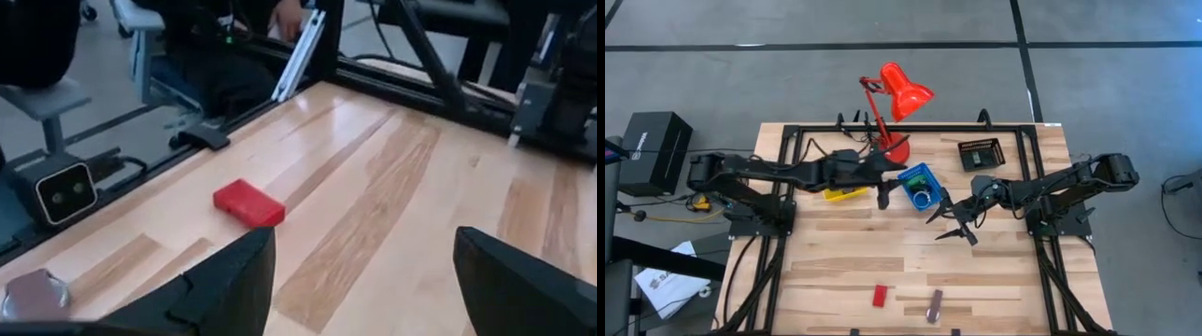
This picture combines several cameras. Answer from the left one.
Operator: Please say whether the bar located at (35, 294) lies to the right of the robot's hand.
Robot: no
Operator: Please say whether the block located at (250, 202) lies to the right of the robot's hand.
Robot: no
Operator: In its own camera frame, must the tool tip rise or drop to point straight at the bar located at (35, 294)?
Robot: down
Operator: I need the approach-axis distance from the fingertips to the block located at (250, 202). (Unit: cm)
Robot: 24.2
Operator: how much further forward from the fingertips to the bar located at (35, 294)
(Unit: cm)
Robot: 12.6
